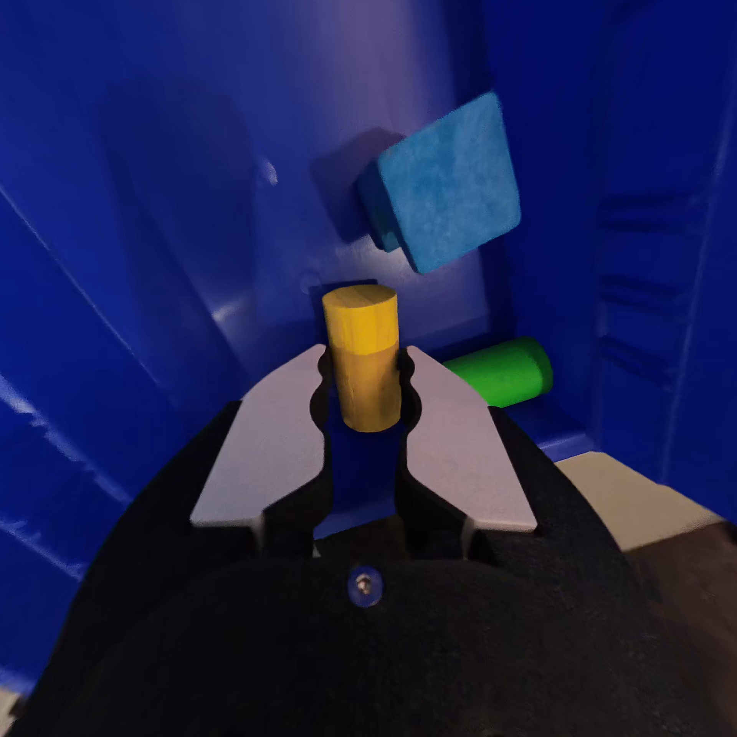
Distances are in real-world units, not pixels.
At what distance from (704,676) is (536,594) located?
1.282ft

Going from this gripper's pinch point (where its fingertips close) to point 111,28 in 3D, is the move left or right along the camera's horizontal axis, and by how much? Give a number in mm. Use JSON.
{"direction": "left", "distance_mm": 81}

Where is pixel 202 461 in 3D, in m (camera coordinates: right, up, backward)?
(-0.040, -0.022, -0.074)

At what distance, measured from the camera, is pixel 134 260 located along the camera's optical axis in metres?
0.130

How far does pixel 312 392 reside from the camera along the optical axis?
98 mm

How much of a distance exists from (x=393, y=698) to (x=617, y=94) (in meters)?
0.131

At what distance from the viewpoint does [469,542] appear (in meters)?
0.064

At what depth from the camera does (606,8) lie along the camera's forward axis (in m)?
0.073

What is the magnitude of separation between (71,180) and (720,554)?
545mm

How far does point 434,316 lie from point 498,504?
0.345 ft

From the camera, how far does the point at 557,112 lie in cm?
9.4

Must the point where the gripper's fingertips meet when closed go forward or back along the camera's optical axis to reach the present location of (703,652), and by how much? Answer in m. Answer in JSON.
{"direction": "forward", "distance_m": 0.120}

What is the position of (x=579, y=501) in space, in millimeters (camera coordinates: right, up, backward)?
(46, -29, -67)

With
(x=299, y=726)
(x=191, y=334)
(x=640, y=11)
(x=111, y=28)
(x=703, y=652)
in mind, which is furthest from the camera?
(x=703, y=652)

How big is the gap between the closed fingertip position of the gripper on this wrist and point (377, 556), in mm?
150

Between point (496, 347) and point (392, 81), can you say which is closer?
point (392, 81)

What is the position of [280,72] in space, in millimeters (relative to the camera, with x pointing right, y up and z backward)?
(-31, 103, -108)

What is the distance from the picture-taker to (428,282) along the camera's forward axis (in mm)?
148

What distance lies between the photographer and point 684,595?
290 mm

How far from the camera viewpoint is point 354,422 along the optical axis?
0.142 m

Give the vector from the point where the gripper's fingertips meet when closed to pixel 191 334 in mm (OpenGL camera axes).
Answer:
(-83, 8, -3)

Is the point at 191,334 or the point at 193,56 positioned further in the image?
the point at 191,334

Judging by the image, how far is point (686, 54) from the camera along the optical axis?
0.208 feet

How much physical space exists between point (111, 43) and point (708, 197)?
0.574 ft

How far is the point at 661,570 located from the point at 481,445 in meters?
0.385

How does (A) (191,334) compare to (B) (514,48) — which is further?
(A) (191,334)

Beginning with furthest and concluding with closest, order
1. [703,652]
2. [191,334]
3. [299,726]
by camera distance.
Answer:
1. [703,652]
2. [191,334]
3. [299,726]
